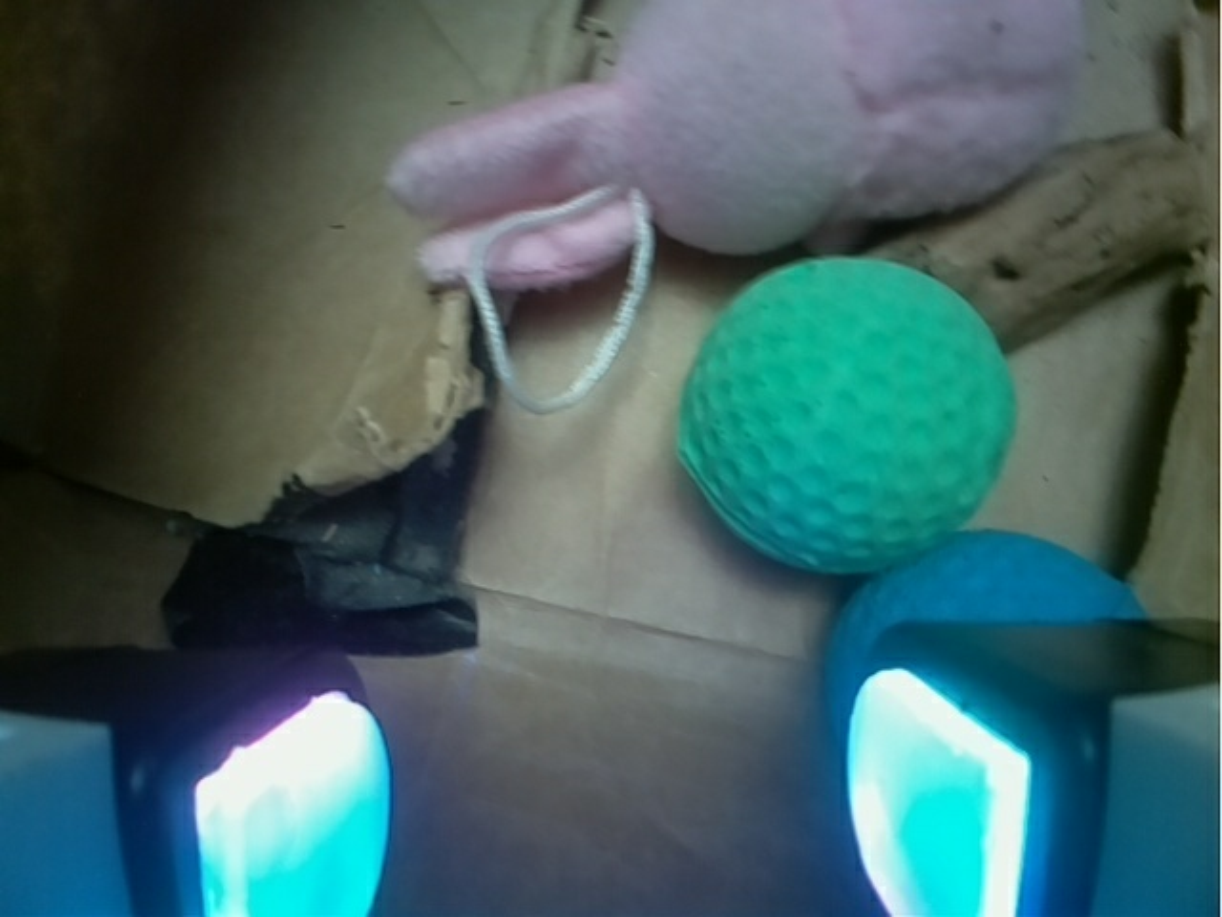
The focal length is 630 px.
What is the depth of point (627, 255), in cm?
9.4
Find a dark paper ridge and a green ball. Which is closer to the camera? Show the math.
Dark paper ridge: at (392, 545), depth: about 9.4 cm
Green ball: at (846, 417), depth: about 6.8 cm
Comparison: 6.8 < 9.4
Closer: green ball
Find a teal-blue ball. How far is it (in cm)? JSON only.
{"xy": [974, 593], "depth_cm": 7.5}
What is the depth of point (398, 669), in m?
0.100
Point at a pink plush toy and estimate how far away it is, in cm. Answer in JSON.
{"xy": [802, 107], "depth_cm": 6.9}
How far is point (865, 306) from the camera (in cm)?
7.0
